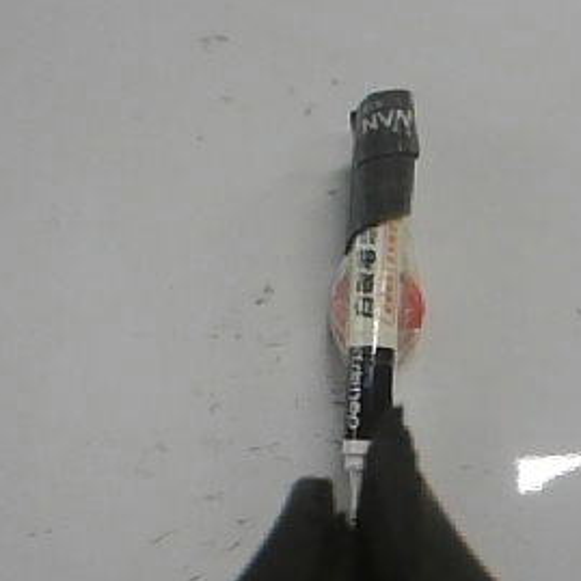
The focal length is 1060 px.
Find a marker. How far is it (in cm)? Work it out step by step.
Position in the image: (379, 305)
Edges: (333, 306), (422, 306)
Span in pixels = 422 - 333 = 89 px
Actual span ~ 2.8 cm
Distance = focal length * actual span / span in pixels = 1060 * 2.8 / 89 = 33.3 cm
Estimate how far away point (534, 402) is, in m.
0.334
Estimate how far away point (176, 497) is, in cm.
33.6
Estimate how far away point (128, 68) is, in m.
0.368
